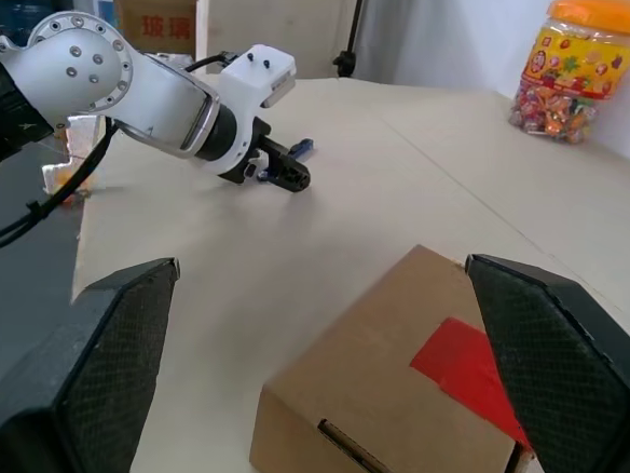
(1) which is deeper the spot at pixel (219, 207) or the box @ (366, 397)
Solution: From the camera's viewpoint, the farther of the spot at pixel (219, 207) and the box @ (366, 397) is the spot at pixel (219, 207).
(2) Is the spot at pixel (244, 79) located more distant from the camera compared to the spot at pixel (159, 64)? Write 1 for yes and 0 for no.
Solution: 1
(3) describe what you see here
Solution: a white robot arm reaches over a pale tabletop, with a brown box between two dark gripper fingers up front and a clear jar of colorful wrapped candies at the back right.
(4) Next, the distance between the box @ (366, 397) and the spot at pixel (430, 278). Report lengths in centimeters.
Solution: The segment joining the box @ (366, 397) and the spot at pixel (430, 278) has a length of 10.8 centimeters.
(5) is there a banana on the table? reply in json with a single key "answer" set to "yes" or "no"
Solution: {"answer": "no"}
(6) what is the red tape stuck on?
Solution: the cardboard box
